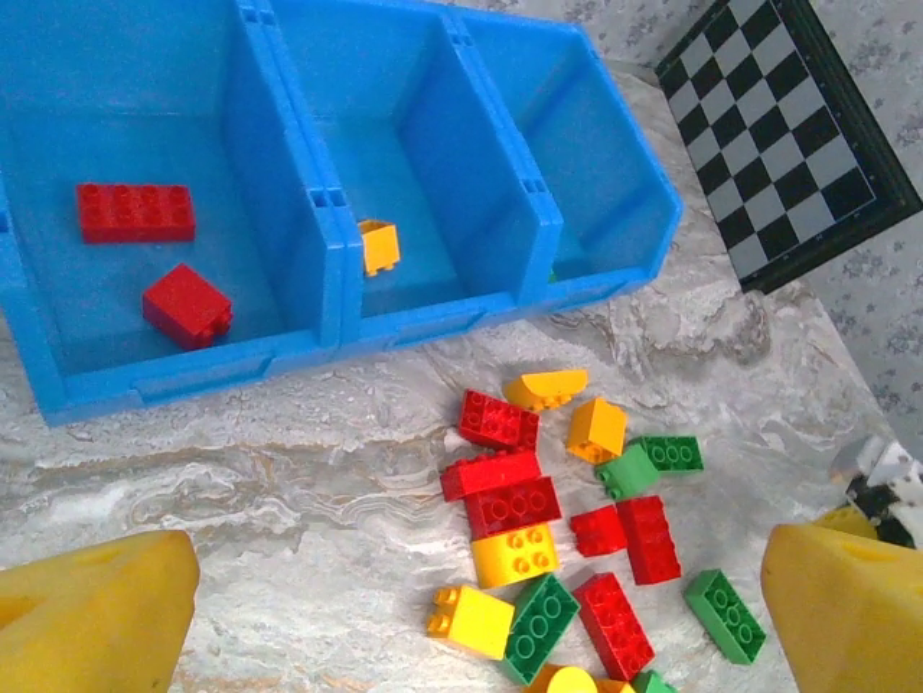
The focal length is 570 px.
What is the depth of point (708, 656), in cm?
44.0
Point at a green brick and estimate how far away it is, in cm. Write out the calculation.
Pixel: (713, 599)
Endpoints: (708, 630), (744, 604)
Apparent size = √((744 - 708)² + (630 - 604)²) = 44 px
Physical size ≈ 3.5 cm
Distance = focal length × physical size / apparent size = 570 × 3.5 / 44 = 45.3 cm
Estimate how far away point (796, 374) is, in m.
0.64
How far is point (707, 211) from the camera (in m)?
0.70
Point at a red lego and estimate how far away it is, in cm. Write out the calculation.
Pixel: (183, 306)
Endpoints: (168, 334), (208, 283)
Apparent size = √((208 - 168)² + (334 - 283)²) = 65 px
Physical size ≈ 3.9 cm
Distance = focal length × physical size / apparent size = 570 × 3.9 / 65 = 34.2 cm
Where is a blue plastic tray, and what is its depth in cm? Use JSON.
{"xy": [479, 130], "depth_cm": 42.2}
